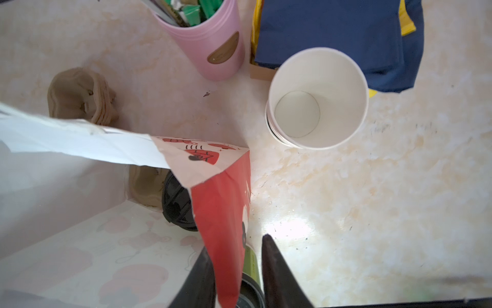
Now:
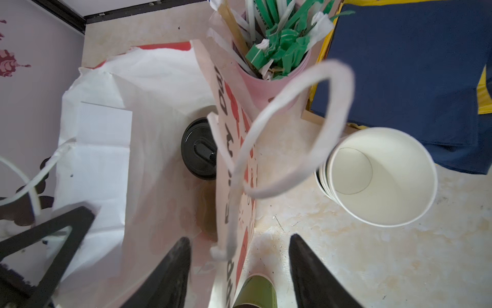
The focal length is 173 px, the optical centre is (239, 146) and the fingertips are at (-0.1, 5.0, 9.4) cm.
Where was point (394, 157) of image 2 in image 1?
[331, 82]
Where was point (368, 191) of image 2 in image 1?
[319, 126]
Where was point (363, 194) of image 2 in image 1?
[314, 132]
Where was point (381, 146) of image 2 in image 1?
[319, 76]
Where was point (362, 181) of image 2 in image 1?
[312, 120]
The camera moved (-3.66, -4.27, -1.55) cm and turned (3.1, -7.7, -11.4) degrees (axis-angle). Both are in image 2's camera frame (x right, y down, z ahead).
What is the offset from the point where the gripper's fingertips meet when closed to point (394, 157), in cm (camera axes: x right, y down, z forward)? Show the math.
In image 1: (331, 82)
Lens distortion: small, but non-square pixels can throw off triangulation
Estimated depth ≈ 19.2 cm
Right of the camera ≈ 17.4 cm
Down from the camera ≈ 1.2 cm
Offset = (right, down, depth) − fingertips = (17.4, 1.2, 19.2) − (-0.1, 5.0, 9.4) = (17.5, -3.8, 9.8) cm
Is that point where the fingertips would close? no
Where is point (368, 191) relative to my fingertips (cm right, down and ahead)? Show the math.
In image 1: (319, 126)
Lens distortion: small, but non-square pixels can throw off triangulation
Estimated depth ≈ 23.0 cm
Right of the camera ≈ 17.3 cm
Down from the camera ≈ 5.7 cm
Offset = (right, down, depth) − fingertips = (17.3, 5.7, 23.0) − (-0.1, 5.0, 9.4) = (17.4, 0.7, 13.6) cm
Is that point where the fingertips would close? no
